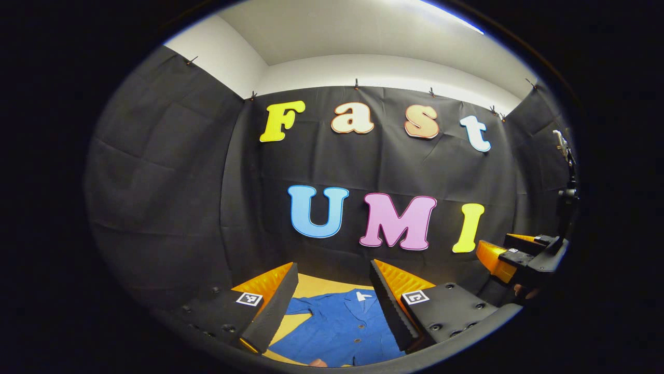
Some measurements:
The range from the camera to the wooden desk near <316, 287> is 80.3 centimeters.
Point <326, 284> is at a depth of 84.4 centimeters.
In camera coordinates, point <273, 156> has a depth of 99.3 centimeters.
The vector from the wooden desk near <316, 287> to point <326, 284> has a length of 6.8 centimeters.
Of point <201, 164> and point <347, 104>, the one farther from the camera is point <347, 104>.
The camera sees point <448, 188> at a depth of 72.5 centimeters.
